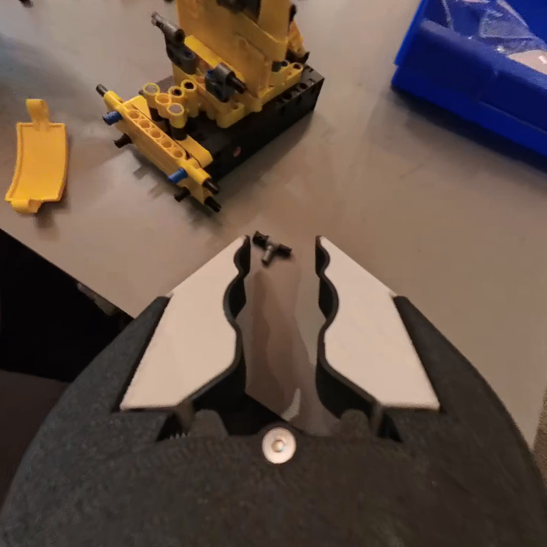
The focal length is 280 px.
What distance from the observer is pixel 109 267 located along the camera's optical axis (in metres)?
0.158

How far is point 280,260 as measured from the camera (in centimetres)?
17.1

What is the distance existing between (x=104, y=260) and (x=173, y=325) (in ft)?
0.324

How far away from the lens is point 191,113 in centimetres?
15.2

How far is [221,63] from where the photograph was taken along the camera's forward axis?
0.429 ft

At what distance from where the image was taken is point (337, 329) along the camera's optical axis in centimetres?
8.2

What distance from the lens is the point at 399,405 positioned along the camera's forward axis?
2.47 inches

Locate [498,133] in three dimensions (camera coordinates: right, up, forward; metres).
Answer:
(0.186, 0.115, 0.221)

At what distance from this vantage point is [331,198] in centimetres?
18.8

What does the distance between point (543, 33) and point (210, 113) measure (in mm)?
382

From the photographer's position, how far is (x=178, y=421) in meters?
0.064

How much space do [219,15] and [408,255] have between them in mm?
165

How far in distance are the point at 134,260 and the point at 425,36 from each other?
22.8cm

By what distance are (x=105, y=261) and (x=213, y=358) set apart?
11.7 centimetres

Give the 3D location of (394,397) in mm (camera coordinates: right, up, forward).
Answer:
(28, -28, 64)

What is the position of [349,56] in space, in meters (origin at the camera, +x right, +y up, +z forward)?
(0.065, 0.183, 0.231)

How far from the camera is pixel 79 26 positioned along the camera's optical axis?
0.667 ft
